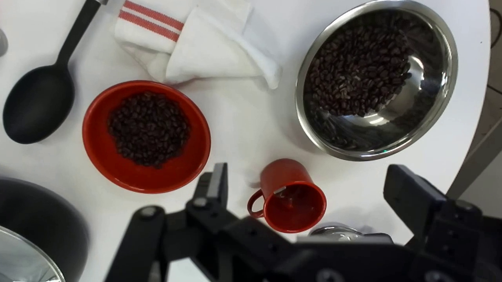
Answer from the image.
The red bowl at x=142, y=179 has a width of 0.160 m.
A string stretched from the red bowl at x=142, y=179 to the steel bowl at x=381, y=132 would measure 0.355 m.
